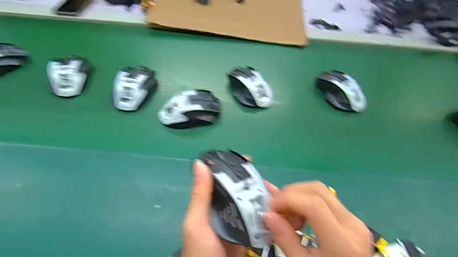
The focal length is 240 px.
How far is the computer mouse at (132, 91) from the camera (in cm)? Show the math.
Edges: (134, 66), (134, 110)
True size ≈ 9.1 cm
Size in pixels = 110 - 66 = 44 px
Distance = focal length · true size / size in pixels = 240 · 9.1 / 44 = 49.6 cm
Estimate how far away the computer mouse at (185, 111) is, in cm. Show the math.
Edges: (158, 114), (220, 104)
True size ≈ 12.3 cm
Size in pixels = √((220 - 158)² + (114 - 104)²) = 63 px
Distance = focal length · true size / size in pixels = 240 · 12.3 / 63 = 46.9 cm
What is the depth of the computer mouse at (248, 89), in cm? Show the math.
Edges: (229, 87), (271, 88)
True size ≈ 8.8 cm
Size in pixels = √((271 - 229)² + (88 - 87)²) = 42 px
Distance = focal length · true size / size in pixels = 240 · 8.8 / 42 = 50.3 cm
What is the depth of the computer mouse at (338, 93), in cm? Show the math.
Edges: (322, 72), (362, 111)
True size ≈ 12.2 cm
Size in pixels = √((362 - 322)² + (111 - 72)²) = 56 px
Distance = focal length · true size / size in pixels = 240 · 12.2 / 56 = 52.3 cm
